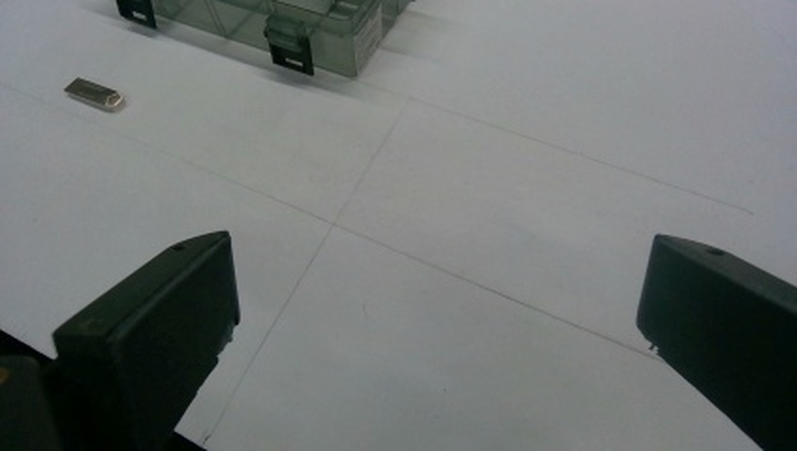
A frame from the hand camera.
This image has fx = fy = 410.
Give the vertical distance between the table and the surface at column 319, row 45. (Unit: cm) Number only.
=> 2.5
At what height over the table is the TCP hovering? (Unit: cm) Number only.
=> 8.0
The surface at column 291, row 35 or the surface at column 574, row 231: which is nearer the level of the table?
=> surface at column 574, row 231
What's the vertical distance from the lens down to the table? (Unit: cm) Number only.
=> 18.3
